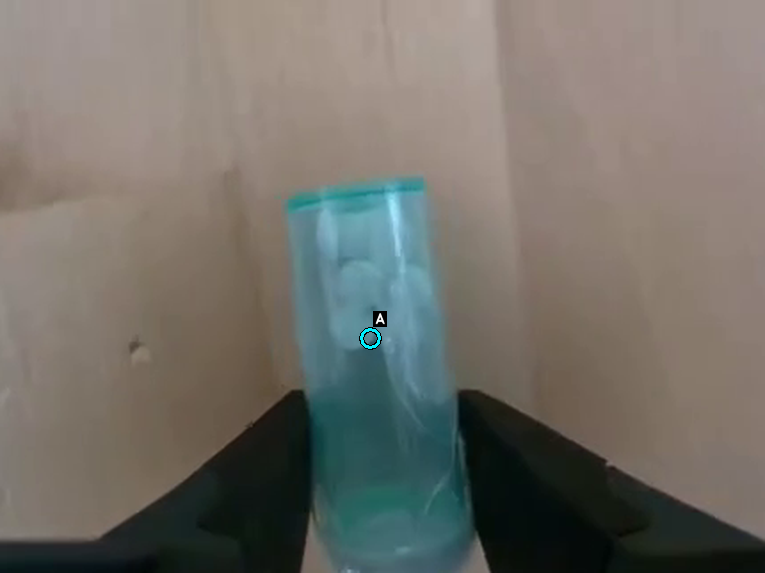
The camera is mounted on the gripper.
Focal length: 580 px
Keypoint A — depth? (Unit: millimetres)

83 mm

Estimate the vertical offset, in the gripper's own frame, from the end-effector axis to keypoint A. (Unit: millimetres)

up 24 mm

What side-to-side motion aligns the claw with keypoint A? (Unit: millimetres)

left 6 mm

